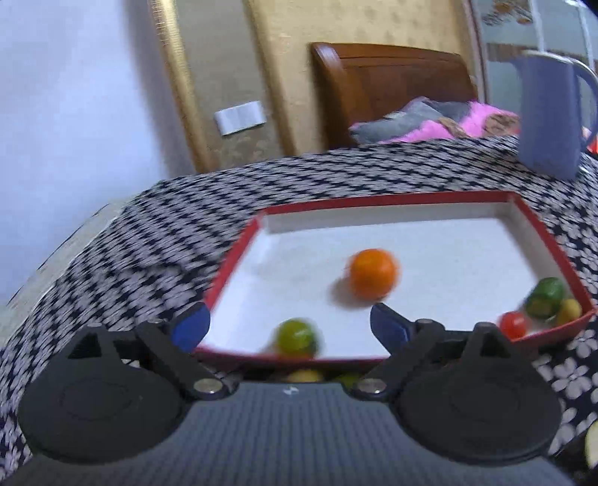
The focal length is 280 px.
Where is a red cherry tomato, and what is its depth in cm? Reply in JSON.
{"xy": [511, 323], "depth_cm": 14.3}
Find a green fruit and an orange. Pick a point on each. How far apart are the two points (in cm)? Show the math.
Green fruit: pixel (295, 336), depth ≈ 17.8 cm
Orange: pixel (372, 268), depth ≈ 21.5 cm
Offset across the image ≈ 7.4 cm
Depth offset = 21.5 − 17.8 = 3.7 cm
Distance = √(offset across the image² + depth offset²) = √(7.4² + 3.7²) = 8.3 cm
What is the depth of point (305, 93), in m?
1.093
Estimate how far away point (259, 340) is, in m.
0.217
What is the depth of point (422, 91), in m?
1.392
